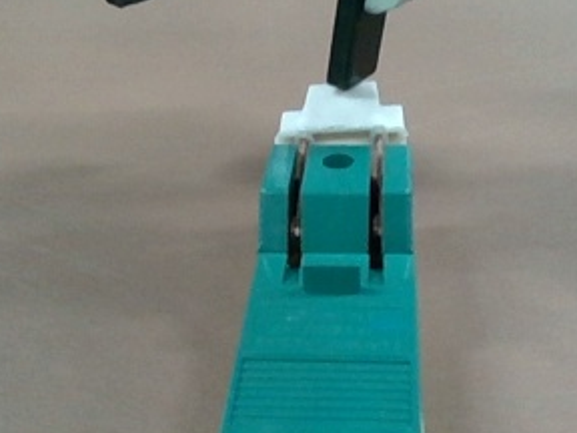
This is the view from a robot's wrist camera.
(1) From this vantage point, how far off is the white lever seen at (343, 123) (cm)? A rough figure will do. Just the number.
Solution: 24
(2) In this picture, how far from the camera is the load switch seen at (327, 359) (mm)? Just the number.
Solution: 178
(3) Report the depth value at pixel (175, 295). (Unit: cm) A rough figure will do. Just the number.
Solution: 25
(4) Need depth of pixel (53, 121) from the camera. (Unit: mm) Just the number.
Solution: 369
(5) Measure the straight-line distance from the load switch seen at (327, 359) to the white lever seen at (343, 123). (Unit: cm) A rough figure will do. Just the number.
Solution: 9
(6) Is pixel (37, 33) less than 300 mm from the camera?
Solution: No
